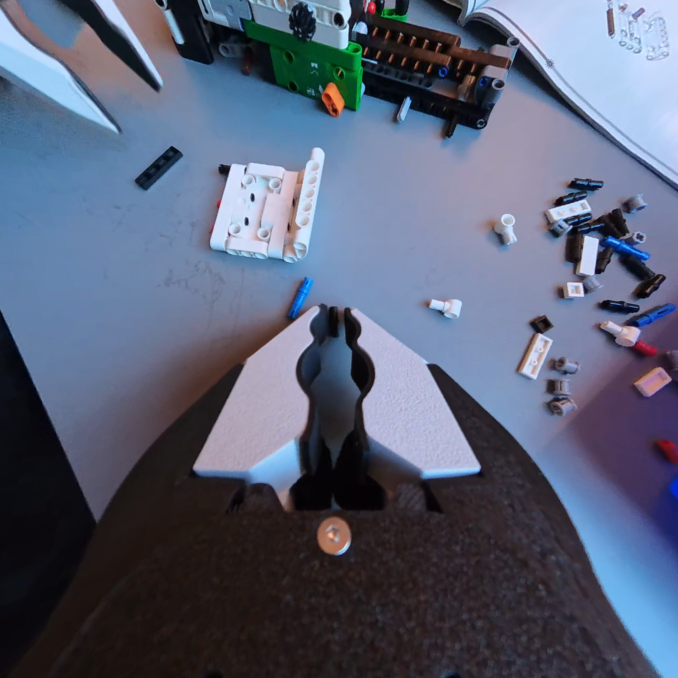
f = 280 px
camera to the point at <515, 396> distance pls
Reply in plain English. That's 5.8 inches.
What's the range from the camera to the blue pin at pixel <300, 297>? Reply in plain English. Close to 6.0 inches.
In this image, is the point at <613, 340> over 8.5 inches away from the camera? (yes/no) No.
Has the point at <195, 210> got more than 4 inches of space between it and the camera? (yes/no) Yes.
Which is farther out, the point at <479, 249> or the point at <305, 465>? Reply in plain English. That would be the point at <479, 249>.
If I'm looking through this camera, how far away is the point at <347, 480>? Reply in plain English. That's 5.4 inches.
